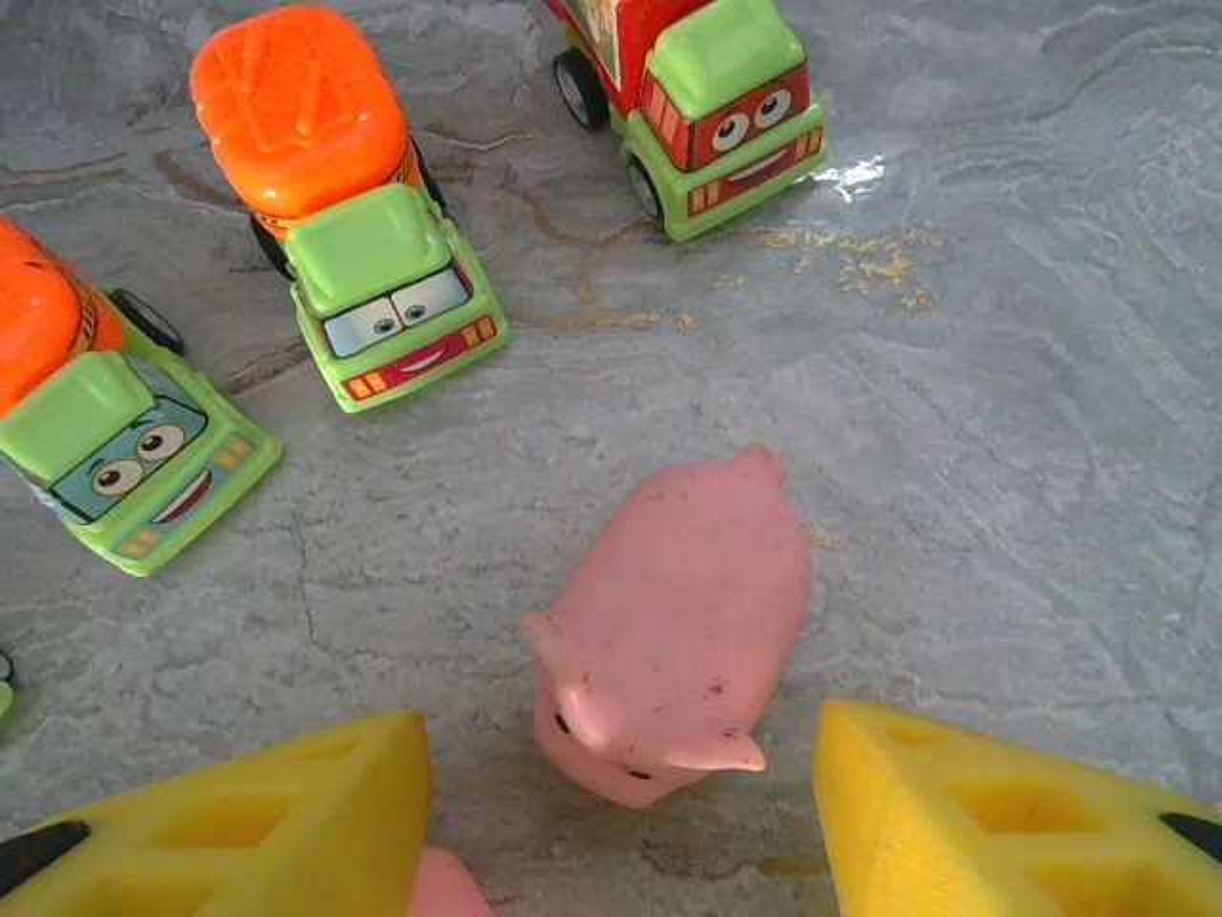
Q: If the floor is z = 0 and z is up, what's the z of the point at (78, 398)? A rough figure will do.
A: 3 cm
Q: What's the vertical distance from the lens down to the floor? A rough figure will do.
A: 12 cm
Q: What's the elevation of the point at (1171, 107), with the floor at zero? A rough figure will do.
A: 0 cm
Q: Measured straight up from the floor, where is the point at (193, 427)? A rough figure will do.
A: 2 cm
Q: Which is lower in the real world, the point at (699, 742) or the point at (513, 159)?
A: The point at (513, 159)
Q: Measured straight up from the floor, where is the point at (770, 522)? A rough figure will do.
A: 2 cm
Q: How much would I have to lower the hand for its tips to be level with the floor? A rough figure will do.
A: 2 cm
